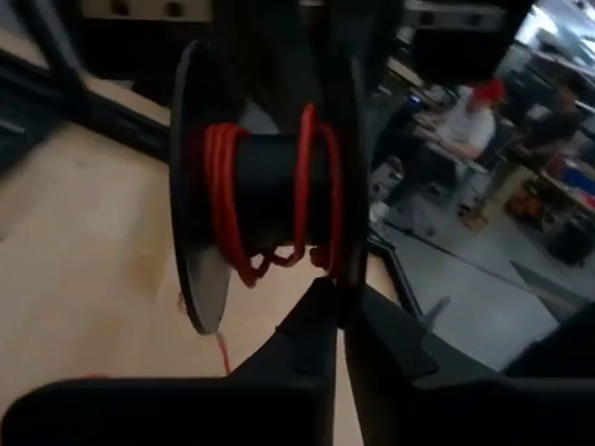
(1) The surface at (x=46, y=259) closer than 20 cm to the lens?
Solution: no
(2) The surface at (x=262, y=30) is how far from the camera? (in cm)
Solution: Along the camera's viewing axis, the surface at (x=262, y=30) is 13.4 cm out.
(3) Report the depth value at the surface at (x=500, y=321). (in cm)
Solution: The z-distance from the camera to the surface at (x=500, y=321) is 287.7 cm.
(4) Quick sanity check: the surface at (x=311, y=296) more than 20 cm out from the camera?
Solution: no
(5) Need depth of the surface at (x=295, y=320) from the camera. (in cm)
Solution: The depth of the surface at (x=295, y=320) is 7.8 cm.
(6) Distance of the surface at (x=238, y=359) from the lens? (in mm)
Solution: Relative to the camera, the surface at (x=238, y=359) sits at a depth of 366 mm.
